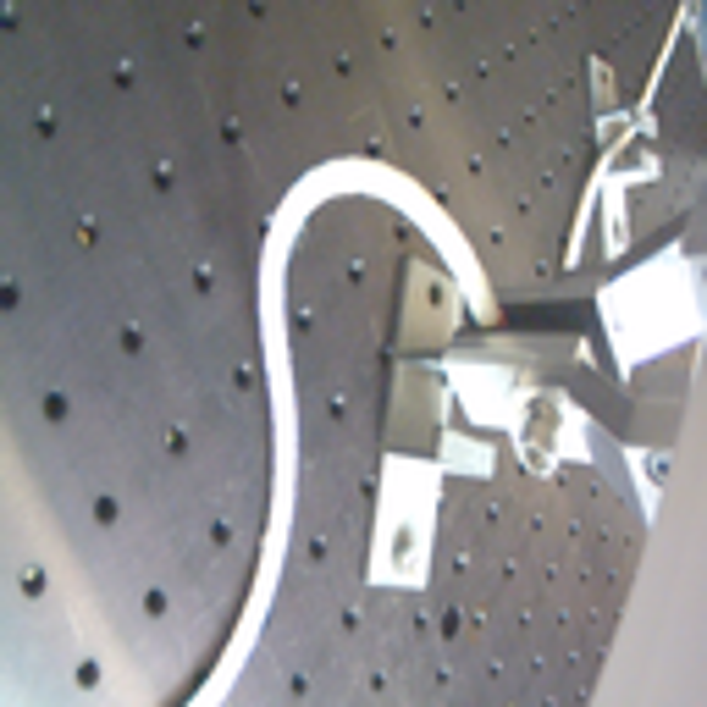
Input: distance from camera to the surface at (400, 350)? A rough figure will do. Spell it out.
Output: Two hundred millimetres.
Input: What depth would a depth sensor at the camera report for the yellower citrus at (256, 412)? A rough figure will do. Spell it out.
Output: No yellower citrus in this image.
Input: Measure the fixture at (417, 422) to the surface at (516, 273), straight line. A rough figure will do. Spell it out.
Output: Eighty-one millimetres.
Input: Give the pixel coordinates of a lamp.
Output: Not visible.
